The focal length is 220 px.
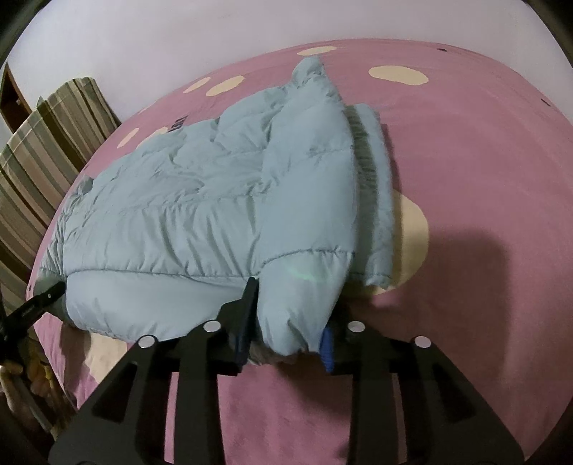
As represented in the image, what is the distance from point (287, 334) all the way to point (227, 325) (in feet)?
0.078

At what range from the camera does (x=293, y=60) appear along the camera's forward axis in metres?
0.418

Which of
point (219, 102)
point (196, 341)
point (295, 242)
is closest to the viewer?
point (196, 341)

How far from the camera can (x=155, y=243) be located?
0.135 m

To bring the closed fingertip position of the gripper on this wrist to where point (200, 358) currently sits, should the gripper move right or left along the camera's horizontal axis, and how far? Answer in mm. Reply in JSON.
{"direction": "left", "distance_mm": 27}

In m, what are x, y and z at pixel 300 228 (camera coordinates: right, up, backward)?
(0.006, 0.002, -0.100)

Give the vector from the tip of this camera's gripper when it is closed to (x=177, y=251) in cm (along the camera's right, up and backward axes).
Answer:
(-7.1, 2.5, -0.2)

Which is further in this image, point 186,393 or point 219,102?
point 219,102

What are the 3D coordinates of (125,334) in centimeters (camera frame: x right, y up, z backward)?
(-11.1, -6.9, -11.4)

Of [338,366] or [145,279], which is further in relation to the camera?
[145,279]

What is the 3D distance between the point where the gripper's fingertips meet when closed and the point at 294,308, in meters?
0.046

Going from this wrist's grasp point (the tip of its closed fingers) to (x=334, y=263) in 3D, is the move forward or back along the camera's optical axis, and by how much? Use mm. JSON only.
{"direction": "back", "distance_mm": 39}

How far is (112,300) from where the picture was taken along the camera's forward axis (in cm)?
11.9

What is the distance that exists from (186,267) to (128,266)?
55 mm

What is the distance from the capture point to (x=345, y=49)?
1.262 ft

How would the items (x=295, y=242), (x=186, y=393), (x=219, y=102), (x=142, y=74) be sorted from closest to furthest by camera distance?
(x=186, y=393) < (x=295, y=242) < (x=219, y=102) < (x=142, y=74)

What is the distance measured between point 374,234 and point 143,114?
0.906 metres

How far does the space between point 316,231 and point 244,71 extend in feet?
1.908

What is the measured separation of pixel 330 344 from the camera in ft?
0.229

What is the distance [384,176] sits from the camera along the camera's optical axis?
13.6 centimetres

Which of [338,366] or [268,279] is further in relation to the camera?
[268,279]

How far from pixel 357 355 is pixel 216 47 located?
0.821 meters

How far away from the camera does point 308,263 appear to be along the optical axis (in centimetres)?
9.1

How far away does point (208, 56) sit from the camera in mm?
541

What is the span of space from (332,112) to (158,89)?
91.1 centimetres

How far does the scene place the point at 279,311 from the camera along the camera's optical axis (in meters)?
0.085

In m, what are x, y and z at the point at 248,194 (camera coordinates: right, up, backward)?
(-0.025, 0.026, -0.141)
